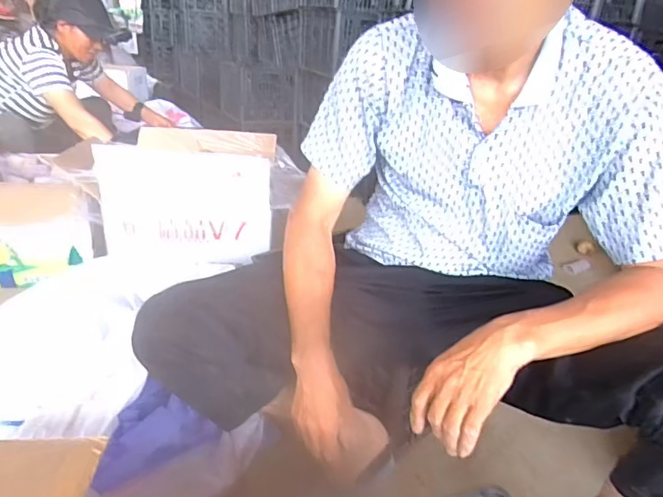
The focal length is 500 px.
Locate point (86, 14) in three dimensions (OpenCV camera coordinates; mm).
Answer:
(-825, -788, 1685)

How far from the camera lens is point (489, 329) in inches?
24.29

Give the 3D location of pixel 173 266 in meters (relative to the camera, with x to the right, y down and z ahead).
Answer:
(-0.440, 0.050, 1.389)

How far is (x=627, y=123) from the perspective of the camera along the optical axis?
0.639 metres

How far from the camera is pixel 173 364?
72.7 centimetres

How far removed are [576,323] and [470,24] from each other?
37.7 cm

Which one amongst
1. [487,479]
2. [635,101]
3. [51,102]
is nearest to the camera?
[635,101]

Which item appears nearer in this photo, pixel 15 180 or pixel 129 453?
pixel 129 453

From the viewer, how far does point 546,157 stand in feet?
2.300

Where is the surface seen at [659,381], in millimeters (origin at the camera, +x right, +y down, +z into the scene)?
(368, 149, 560)

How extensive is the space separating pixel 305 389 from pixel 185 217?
753mm

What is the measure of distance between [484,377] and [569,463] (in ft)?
1.931

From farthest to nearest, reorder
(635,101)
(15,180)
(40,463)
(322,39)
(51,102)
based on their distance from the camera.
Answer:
(322,39) > (51,102) > (15,180) > (635,101) > (40,463)

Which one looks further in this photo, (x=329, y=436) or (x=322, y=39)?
(x=322, y=39)

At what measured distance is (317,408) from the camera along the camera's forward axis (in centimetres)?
72.4

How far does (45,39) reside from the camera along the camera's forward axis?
1668 millimetres

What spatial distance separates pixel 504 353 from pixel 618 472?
24.1cm

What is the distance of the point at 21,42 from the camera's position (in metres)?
1.642

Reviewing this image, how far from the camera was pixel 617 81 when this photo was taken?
634mm

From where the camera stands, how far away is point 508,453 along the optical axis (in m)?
1.106

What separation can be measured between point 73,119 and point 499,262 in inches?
58.51

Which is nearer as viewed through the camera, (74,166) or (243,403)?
(243,403)

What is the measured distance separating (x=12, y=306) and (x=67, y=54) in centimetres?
111.9
